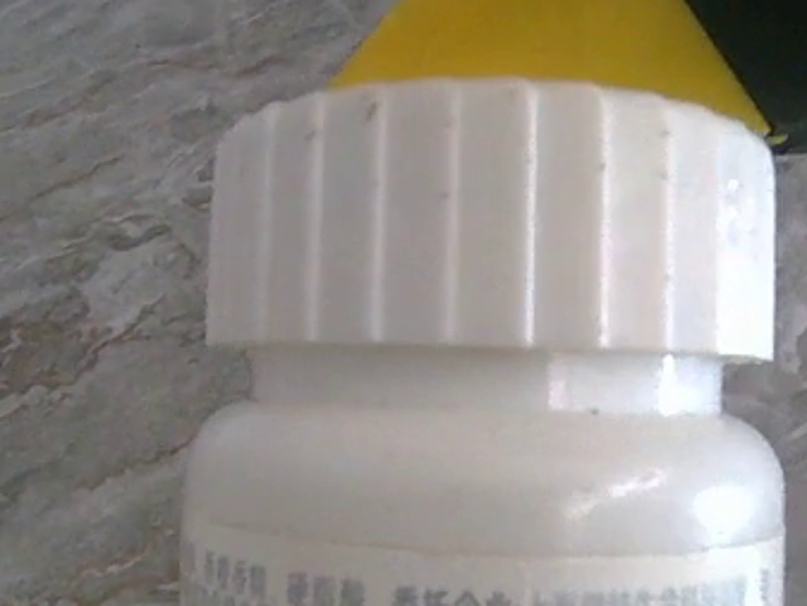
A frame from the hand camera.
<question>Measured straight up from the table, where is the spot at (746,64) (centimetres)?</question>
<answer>20.7 centimeters</answer>
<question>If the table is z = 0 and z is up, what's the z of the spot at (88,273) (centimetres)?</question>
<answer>0.0 centimeters</answer>
